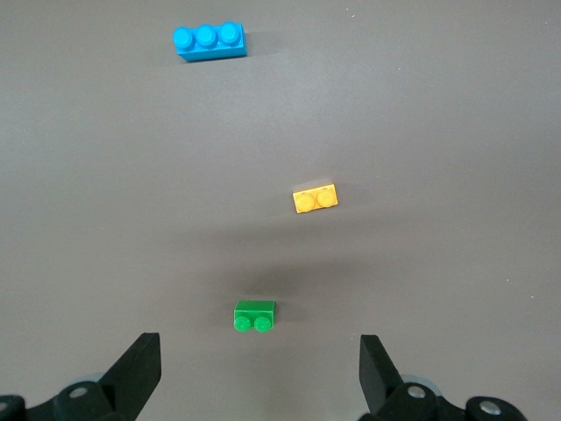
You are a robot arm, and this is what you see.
The side-to-side move that centers the gripper on the green two-stud brick seen at (256,315) is 0.033 m to the left.
The end effector points straight at the blue three-stud brick seen at (203,43) after shifting 0.097 m to the left and 0.266 m up.
The distance separating the yellow block from the fingertips is 0.344 m.
The blue three-stud brick seen at (203,43) lies at roughly 0.456 m from the camera.
